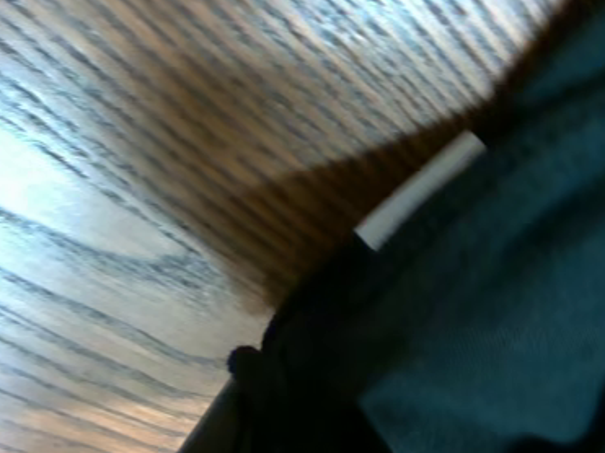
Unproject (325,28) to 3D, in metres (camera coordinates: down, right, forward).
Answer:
(-0.028, 0.003, 0.075)

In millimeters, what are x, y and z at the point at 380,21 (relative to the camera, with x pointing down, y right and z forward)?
(-29, 11, 75)

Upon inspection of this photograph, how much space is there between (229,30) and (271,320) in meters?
0.055

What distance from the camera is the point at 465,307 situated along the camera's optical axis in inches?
3.86

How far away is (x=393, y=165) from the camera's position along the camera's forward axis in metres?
0.089

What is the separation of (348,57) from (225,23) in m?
0.018

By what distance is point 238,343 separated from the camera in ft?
0.358

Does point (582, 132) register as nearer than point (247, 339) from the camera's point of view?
Yes

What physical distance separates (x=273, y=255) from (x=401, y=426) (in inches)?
1.87

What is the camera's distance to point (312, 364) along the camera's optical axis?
92mm

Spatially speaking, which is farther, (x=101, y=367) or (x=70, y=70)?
(x=101, y=367)

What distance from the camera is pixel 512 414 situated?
0.382ft

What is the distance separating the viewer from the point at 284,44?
7.5cm

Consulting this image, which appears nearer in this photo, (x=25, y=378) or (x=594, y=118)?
(x=594, y=118)

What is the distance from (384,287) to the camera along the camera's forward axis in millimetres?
94

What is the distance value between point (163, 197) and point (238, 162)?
0.55 inches

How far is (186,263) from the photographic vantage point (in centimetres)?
9.6

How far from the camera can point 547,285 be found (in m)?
0.097

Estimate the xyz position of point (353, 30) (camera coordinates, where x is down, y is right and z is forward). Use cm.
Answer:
(-2.8, 0.7, 7.5)

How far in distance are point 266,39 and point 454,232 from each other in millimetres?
44
